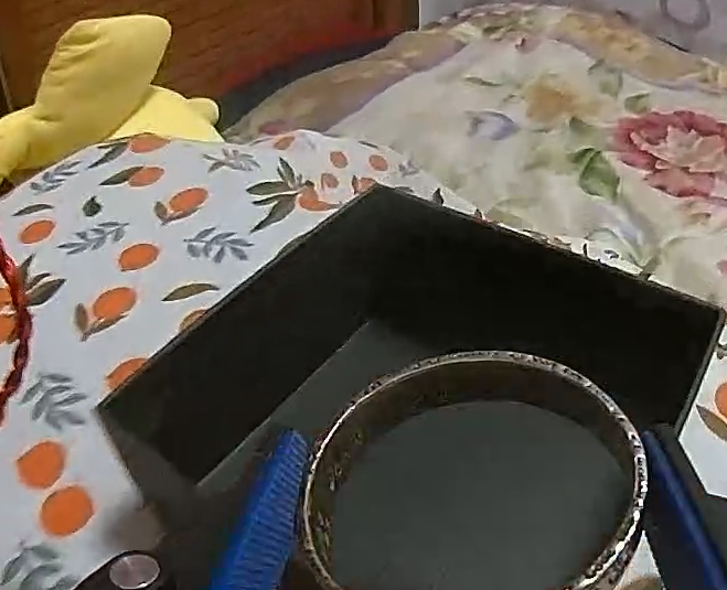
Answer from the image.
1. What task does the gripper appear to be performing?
Placing or picking up a ring-shaped item at an open container
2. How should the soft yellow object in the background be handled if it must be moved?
It should be grasped gently but securely around a thick part, as it appears soft and may deform when squeezed.
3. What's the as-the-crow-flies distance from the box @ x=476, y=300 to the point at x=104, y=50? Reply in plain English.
I get 17.4 inches.
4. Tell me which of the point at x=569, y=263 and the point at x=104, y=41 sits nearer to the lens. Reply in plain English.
It looks like the point at x=569, y=263 is nearer.
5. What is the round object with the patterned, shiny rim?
It appears to be a bangle or a similar ring-shaped band.
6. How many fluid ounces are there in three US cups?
There are 24 US fluid ounces in three US cups.
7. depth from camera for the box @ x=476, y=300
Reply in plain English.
It's 9.2 inches away.
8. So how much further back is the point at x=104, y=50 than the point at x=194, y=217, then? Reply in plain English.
Looks like 7.2 inches.
